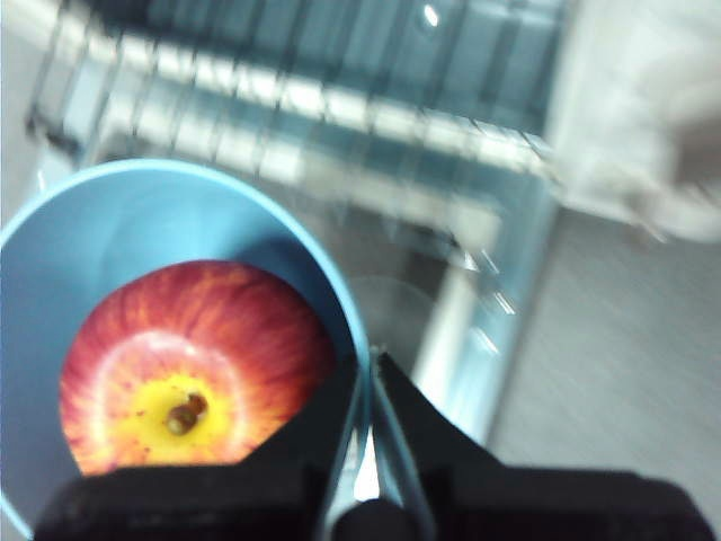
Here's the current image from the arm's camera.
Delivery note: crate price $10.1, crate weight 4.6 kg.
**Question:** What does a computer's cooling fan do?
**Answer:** It moves air through the computer to carry heat away from its parts.

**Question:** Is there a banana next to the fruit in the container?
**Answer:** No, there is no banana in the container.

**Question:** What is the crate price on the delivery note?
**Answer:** $10.1

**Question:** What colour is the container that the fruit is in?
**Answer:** Light blue

**Question:** Tell me the distance between the camera and the apple @ (193, 366). Round it. Don't use digits.
**Answer:** thirteen centimetres

**Question:** What's the depth to the surface at (619, 211)? Round it. Don't use digits.
**Answer:** twenty-one centimetres

**Question:** Which of these is closer to the viewer: the surface at (77, 322) or the surface at (379, 453)?
**Answer:** the surface at (379, 453)

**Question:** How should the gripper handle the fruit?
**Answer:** Grip it gently around its sides so that it doesn't bruise.

**Question:** In this picture, how far from the camera is the surface at (68, 135)? Round it. Don't use digits.
**Answer:** thirty centimetres

